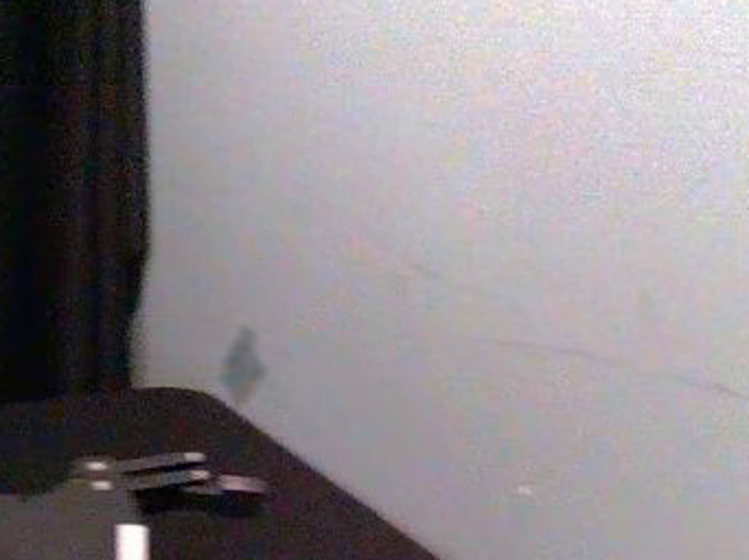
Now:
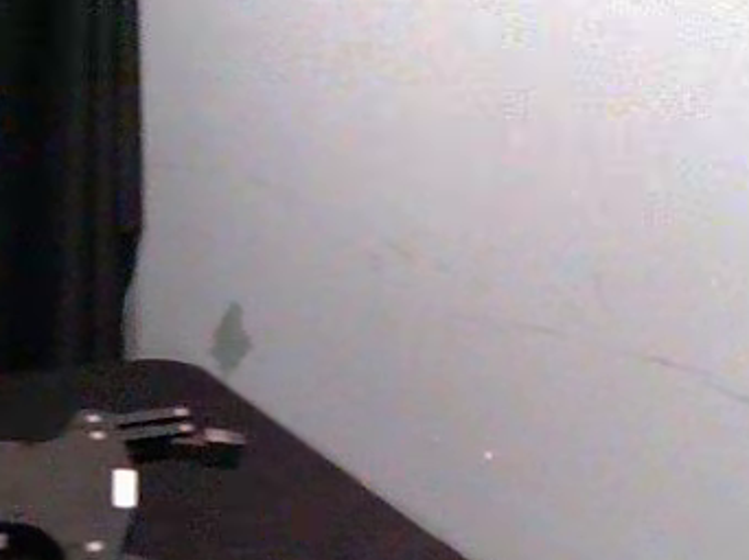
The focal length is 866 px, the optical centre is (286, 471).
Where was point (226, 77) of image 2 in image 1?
[237, 89]
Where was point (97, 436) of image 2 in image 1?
[101, 486]
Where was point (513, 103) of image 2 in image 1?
[552, 110]
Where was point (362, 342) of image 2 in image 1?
[385, 367]
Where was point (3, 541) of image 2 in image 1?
out of view
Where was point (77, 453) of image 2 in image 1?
[78, 507]
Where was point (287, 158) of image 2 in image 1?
[303, 173]
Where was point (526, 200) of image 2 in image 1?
[568, 214]
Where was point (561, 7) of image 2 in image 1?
[607, 5]
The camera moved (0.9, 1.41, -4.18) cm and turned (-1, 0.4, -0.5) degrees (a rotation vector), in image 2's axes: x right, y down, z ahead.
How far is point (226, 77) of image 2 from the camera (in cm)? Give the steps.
Match in image 1: (237, 89)
Lens distortion: small
Without the rotation = (237, 89) rotated by (1, -0.4, 0.5) degrees = (234, 70)
Shift in x = 234 - 226 = 8 px, too small to triangulate
Depth ≈ 74.5 cm
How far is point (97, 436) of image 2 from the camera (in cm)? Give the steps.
Match in image 1: (101, 486)
Lens distortion: small
Without the rotation = (101, 486) rotated by (1, -0.4, 0.5) degrees = (95, 469)
Shift in y = 469 - 436 = 33 px
Pixels from centre = 469 - 471 = -2 px
Depth = (focal length · move down - pixels from centre · move ahead) / shift = (866 · 1.41 - (-2) · (-4.18)) / 33 = (1221.06 - 8.36) / 33 = 1212.7 / 33 = 36.7 cm
